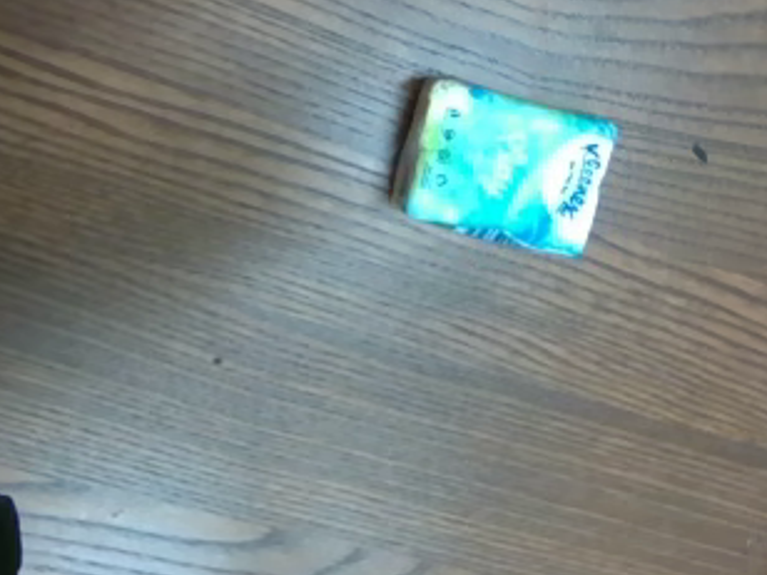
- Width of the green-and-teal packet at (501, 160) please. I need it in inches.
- It's about 2.0 inches across.
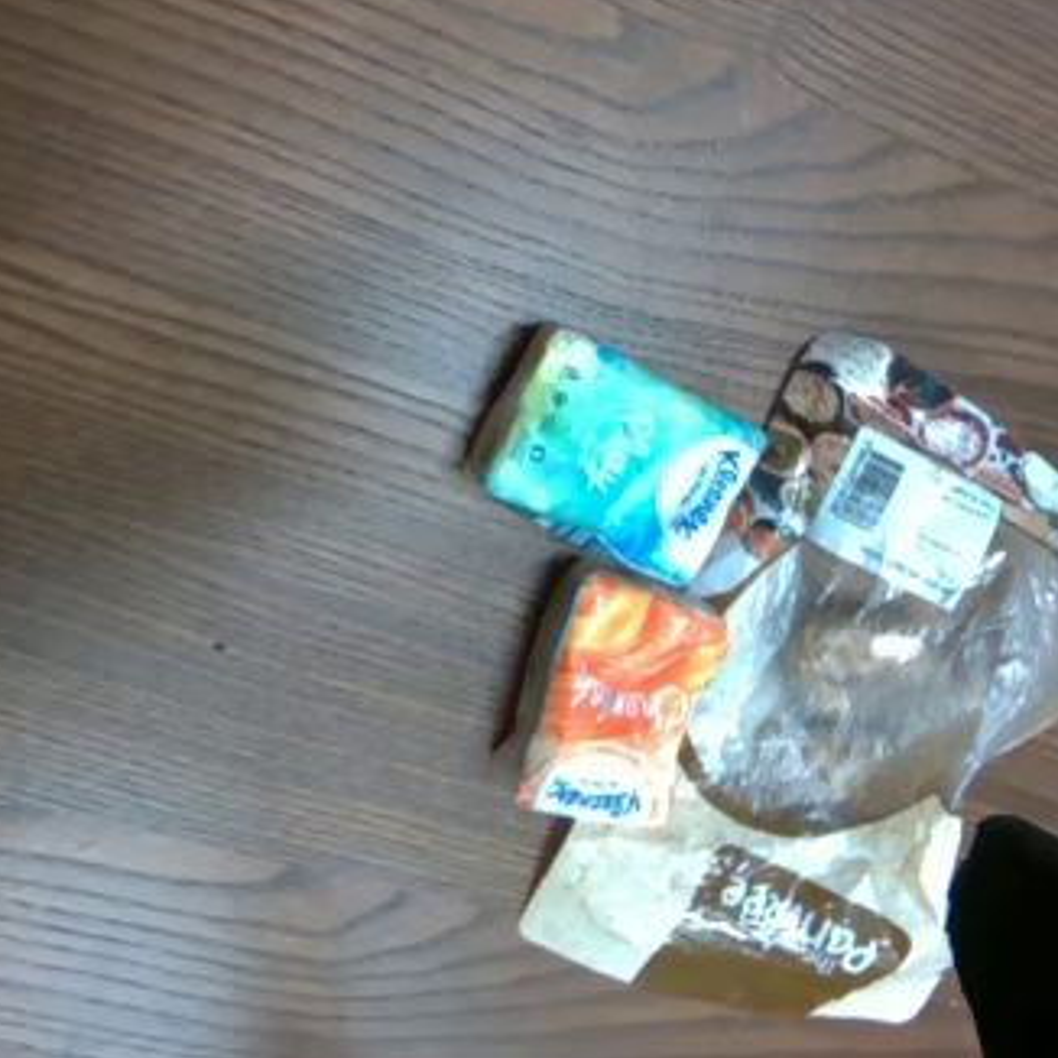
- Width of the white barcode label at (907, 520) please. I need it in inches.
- It's about 1.9 inches across.
